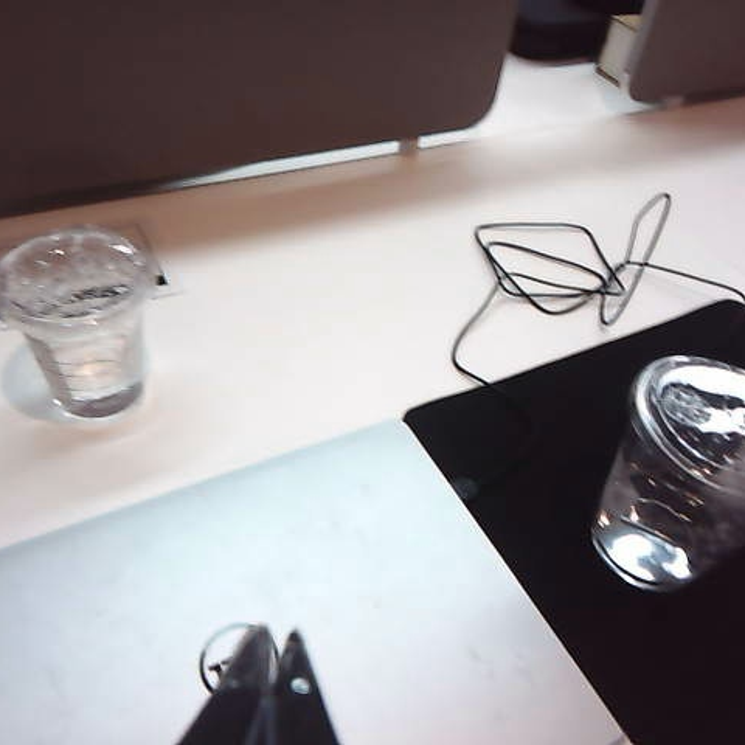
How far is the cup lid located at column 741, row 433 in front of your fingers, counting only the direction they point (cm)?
23.9 centimeters

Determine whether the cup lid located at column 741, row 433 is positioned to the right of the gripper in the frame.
Yes

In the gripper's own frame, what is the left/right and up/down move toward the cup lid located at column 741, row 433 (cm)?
Right: 20.9 centimeters / down: 12.3 centimeters

